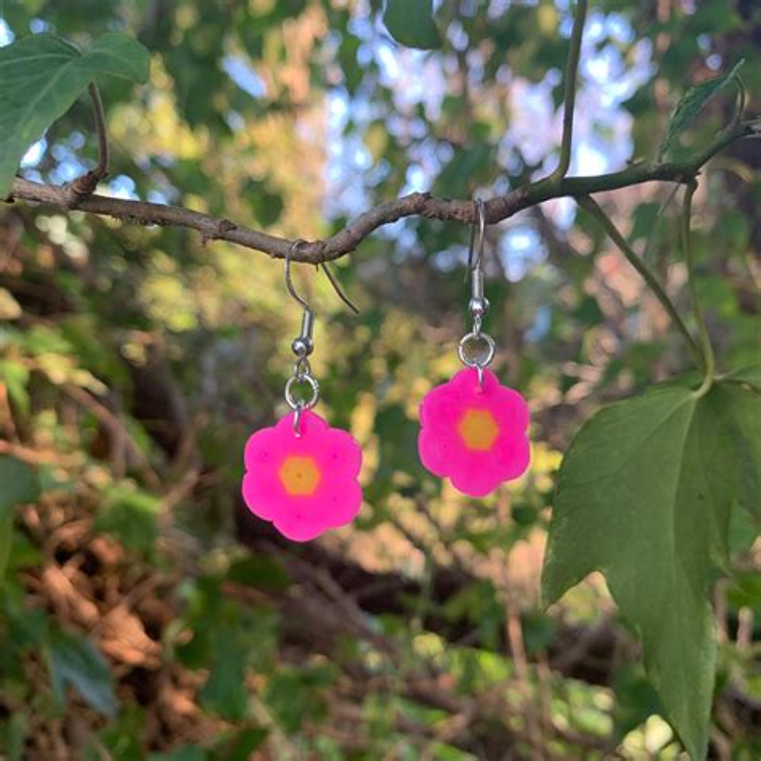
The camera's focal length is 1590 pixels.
What is the distance between the camera and the green leaf seen at <694, 105>? Tell me briefly.

About 22.1 centimeters from the camera.

The small twig seen at <694, 296> from the pink flower earring seen at <476, 405>, distance? Tell me briefly.

~4.2 centimeters

the depth at the spot at pixel <628, 516>? Tell me briefly.

23.3 centimeters, roughly.

depth of the pink flower earring seen at <476, 405>
Tell me briefly.

Roughly 21.4 centimeters.

camera to the small twig seen at <694, 296> distance pls
Tell me briefly.

The depth is 23.4 centimeters.

What's the depth of the spot at pixel <34, 95> in this frame? Tell me briefly.

Somewhere near 20.5 centimeters.

Distance from the spot at pixel <52, 84> to the green leaf seen at <694, 105>? Tell me briefly.

Looks like 8.8 centimeters.

